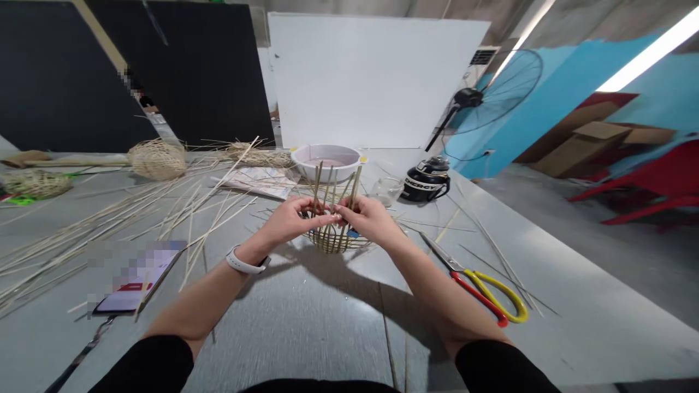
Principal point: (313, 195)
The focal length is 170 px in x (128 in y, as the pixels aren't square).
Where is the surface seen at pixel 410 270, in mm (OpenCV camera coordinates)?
(136, 141, 241)

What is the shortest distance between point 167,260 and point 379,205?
465 millimetres

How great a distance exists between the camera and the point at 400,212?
534mm

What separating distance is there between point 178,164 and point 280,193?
0.412 metres

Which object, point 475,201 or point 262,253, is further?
point 475,201

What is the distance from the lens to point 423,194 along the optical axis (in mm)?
552

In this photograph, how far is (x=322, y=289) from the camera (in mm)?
338

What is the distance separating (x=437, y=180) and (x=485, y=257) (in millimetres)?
278

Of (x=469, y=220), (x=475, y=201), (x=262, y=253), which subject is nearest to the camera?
(x=262, y=253)

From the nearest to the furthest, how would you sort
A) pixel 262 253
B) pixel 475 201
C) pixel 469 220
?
pixel 262 253 → pixel 469 220 → pixel 475 201

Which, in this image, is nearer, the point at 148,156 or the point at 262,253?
the point at 262,253

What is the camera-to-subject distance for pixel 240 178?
0.693m

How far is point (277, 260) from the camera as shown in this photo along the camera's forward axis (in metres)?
0.388

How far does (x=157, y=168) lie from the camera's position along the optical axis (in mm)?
604

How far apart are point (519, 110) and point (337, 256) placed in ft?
8.273

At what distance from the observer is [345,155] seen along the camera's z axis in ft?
2.512

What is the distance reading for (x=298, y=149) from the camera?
725 millimetres

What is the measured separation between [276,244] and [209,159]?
763mm

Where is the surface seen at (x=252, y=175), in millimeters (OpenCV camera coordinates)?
(-256, -104, 704)

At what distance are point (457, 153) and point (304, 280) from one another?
2.490 m

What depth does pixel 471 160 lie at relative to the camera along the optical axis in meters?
2.167

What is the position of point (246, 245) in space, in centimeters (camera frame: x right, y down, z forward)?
(-9.8, 9.6, 24.4)
